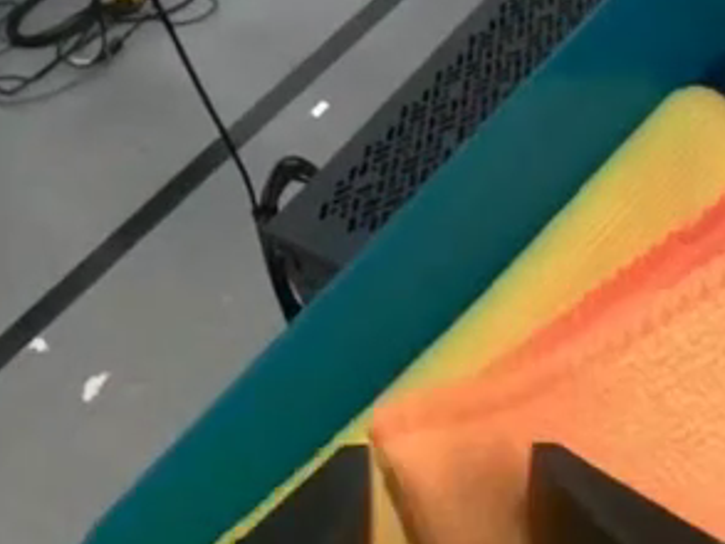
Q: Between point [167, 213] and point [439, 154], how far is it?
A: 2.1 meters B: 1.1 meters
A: B: 1.1 meters
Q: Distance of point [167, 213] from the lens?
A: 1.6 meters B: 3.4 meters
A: A: 1.6 meters
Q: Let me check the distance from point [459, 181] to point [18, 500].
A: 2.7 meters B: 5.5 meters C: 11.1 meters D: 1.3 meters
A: D: 1.3 meters
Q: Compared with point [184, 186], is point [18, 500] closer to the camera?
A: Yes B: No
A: A: Yes
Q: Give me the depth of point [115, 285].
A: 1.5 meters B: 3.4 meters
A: A: 1.5 meters
